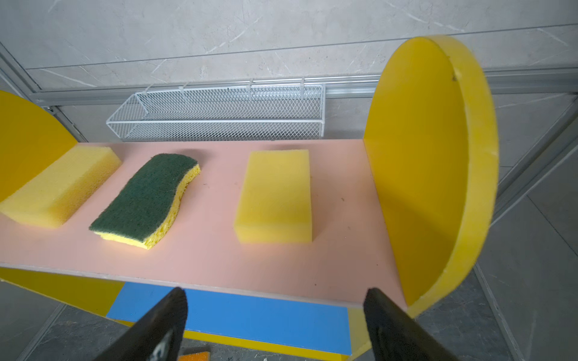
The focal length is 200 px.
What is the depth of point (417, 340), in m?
0.062
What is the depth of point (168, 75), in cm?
45.2
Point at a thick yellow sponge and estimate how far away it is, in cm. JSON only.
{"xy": [274, 211], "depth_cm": 18.1}
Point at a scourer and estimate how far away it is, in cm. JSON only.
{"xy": [135, 221], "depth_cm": 19.9}
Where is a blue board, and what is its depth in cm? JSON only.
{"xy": [312, 326], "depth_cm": 36.7}
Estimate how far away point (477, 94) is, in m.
0.094
